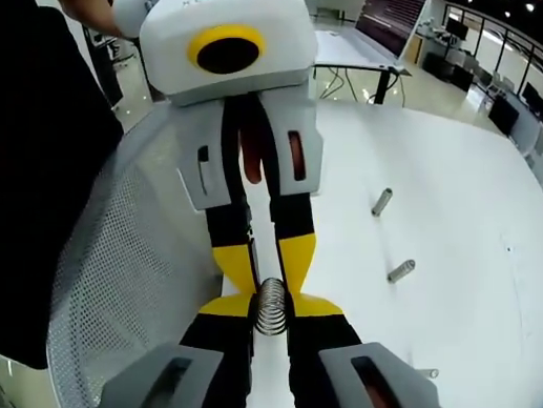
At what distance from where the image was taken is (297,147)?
11.6 cm

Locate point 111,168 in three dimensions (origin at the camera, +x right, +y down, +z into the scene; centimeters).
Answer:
(-17.5, -3.7, 19.7)

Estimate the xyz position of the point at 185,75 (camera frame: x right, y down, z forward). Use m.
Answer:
(-0.035, -0.053, 0.075)

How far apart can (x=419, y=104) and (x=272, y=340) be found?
9.949 feet

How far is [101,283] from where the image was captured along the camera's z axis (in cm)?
17.0

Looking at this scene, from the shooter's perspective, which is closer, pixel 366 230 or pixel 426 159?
pixel 366 230

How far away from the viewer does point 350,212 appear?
1.101 feet

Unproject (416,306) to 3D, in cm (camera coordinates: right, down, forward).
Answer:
(20.4, 14.5, 24.0)

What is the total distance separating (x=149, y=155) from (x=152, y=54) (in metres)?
0.216

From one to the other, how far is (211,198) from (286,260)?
53 mm

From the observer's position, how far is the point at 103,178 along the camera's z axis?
187mm

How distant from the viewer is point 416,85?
2547mm

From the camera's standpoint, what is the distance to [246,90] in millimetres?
102

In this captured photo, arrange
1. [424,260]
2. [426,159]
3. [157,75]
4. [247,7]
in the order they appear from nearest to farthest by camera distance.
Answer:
[247,7], [157,75], [424,260], [426,159]

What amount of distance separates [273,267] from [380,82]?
702 millimetres

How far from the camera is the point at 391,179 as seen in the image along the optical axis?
379 millimetres

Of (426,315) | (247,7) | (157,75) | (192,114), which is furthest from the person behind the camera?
(426,315)

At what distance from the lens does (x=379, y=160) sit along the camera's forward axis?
1.343 feet

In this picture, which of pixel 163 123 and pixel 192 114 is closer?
pixel 192 114

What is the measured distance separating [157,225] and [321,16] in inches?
239.96

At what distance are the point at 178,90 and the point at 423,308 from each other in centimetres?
36.2

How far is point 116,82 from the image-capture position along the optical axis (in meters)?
1.890

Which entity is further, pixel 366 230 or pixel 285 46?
pixel 366 230
